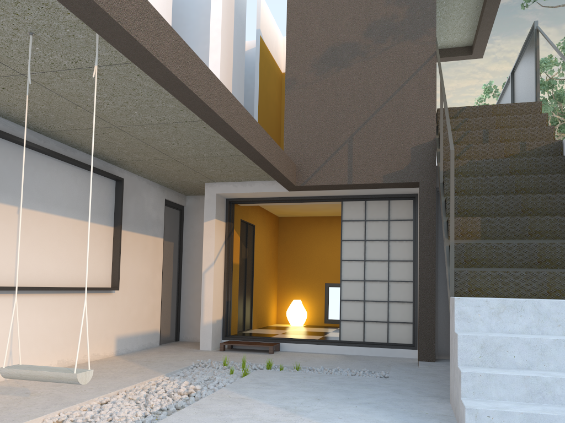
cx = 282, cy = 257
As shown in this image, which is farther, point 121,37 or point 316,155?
point 316,155

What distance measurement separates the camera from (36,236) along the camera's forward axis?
439cm

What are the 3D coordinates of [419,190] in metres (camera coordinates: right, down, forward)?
(1.58, -0.77, 5.65)

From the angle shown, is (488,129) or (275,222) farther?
(275,222)

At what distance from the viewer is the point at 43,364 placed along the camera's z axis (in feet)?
14.8

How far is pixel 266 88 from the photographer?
8589mm

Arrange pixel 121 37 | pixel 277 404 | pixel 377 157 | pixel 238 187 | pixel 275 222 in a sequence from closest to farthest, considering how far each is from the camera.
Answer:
pixel 121 37
pixel 277 404
pixel 377 157
pixel 238 187
pixel 275 222

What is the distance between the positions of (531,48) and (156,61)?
17.1 ft

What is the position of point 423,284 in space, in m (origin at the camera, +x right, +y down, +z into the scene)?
(1.55, 0.30, 5.34)

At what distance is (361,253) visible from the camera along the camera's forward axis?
20.7 ft

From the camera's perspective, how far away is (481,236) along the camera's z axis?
3869mm

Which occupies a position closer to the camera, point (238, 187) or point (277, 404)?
point (277, 404)

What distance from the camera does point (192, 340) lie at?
7198 mm

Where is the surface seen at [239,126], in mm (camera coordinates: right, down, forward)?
(-341, -1041, 3879)

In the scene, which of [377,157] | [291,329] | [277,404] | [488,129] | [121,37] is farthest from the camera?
[291,329]

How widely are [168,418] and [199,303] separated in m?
4.44

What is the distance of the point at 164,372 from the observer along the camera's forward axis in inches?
183

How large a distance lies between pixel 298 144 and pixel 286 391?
3.23 meters

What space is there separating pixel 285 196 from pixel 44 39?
13.2ft

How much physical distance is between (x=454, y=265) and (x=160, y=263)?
4179 mm

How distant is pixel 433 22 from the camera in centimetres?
550

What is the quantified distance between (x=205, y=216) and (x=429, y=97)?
3.08 meters

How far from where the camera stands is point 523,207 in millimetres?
4026
